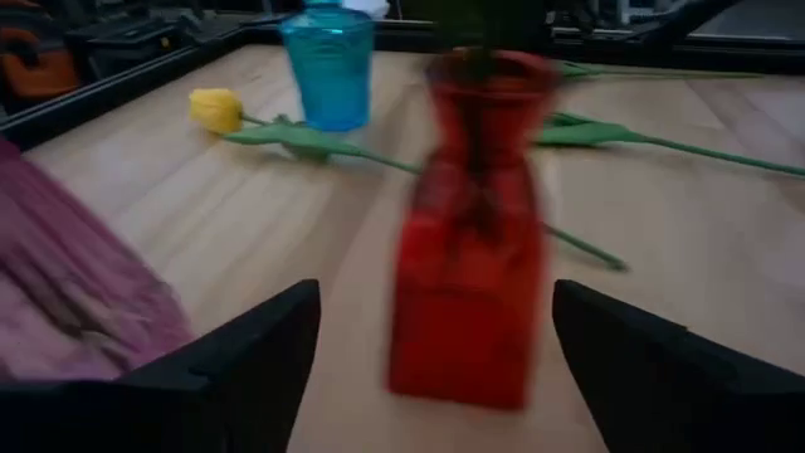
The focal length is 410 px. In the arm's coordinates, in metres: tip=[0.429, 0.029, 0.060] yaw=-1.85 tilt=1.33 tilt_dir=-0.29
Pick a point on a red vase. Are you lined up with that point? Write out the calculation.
Red vase: at (471, 253)
Spot straight below the gripper: (432, 421)
Gap right in the image ≈ 0.010 m
Gap up in the image ≈ 0.019 m
Image right, in the arm's axes = (cos(yaw), sin(yaw)) = (cos(-1.85), sin(-1.85)) = (-0.276, -0.961)
Image up, in the arm's axes = (-sin(yaw), cos(yaw)) = (0.961, -0.276)
Move = gap right × image right + gap up × image up = 0.010 × (-0.276, -0.961) + 0.019 × (0.961, -0.276) = (0.015, -0.015) m
New position = tip + move = (0.429, 0.029) + (0.015, -0.015) = (0.444, 0.014) m
Distance to move = √(0.015² + (-0.015)²) = 0.021 m
Lined up (within 0.02 m)? 0.021 ≥ 0.02, so no
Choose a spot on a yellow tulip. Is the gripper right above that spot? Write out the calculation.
Yellow tulip: at (216, 107)
Spot straight below the gripper: (432, 421)
Gap right in the image ≈ -0.153 m
Gap up in the image ≈ 0.230 m
Image right, in the arm's axes = (cos(yaw), sin(yaw)) = (cos(-1.85), sin(-1.85)) = (-0.276, -0.961)
Image up, in the arm's axes = (-sin(yaw), cos(yaw)) = (0.961, -0.276)
Move = gap right × image right + gap up × image up = -0.153 × (-0.276, -0.961) + 0.230 × (0.961, -0.276) = (0.263, 0.084) m
New position = tip + move = (0.429, 0.029) + (0.263, 0.084) = (0.692, 0.113) m
Distance to move = √(0.263² + 0.084²) = 0.276 m
Lined up (within 0.02 m)? 0.276 ≥ 0.02, so no
